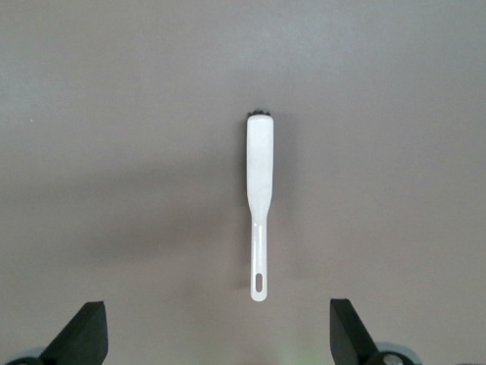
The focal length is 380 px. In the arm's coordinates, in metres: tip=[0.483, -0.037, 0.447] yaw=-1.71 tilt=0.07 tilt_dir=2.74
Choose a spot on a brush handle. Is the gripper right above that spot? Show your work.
Brush handle: pixel (259, 228)
Going straight down, the gripper lands at: (239, 154)
Gap right in the picture: about 0.030 m
Gap up in the picture: about -0.109 m
Picture right, in the arm's axes = (cos(yaw), sin(yaw)) = (cos(-1.71), sin(-1.71)) = (-0.139, -0.990)
Picture up, in the arm's axes = (-sin(yaw), cos(yaw)) = (0.990, -0.139)
Move = gap right * picture right + gap up * picture up = 0.030 * (-0.139, -0.990) + (-0.109) * (0.990, -0.139) = (-0.112, -0.015) m
Goal = tip + move = (0.483, -0.037) + (-0.112, -0.015) = (0.371, -0.052) m
Length of the move = sqrt((-0.112)^2 + (-0.015)^2) = 0.113 m
Lined up (within 0.02 m)? 0.113 >= 0.02, so no
